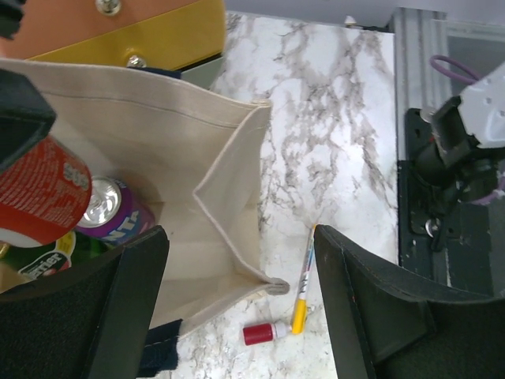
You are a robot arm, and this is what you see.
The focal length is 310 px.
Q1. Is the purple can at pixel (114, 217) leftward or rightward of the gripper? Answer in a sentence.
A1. In the photo, the purple can at pixel (114, 217) is found to the left of the gripper.

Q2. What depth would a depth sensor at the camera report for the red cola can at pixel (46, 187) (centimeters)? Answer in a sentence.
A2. Relative to the camera, the red cola can at pixel (46, 187) sits at a depth of 15.1 cm.

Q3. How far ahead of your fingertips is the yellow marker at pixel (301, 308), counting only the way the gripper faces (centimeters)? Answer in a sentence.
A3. Along where the gripper points, the separation between its tips and the yellow marker at pixel (301, 308) is 5.6 cm.

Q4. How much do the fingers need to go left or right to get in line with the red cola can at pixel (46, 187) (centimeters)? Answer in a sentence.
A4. Laterally, the red cola can at pixel (46, 187) lies away from the gripper tips by 9.6 cm to the left.

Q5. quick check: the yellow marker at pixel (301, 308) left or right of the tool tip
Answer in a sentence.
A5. Relative to the end effector, the yellow marker at pixel (301, 308) falls on the right.

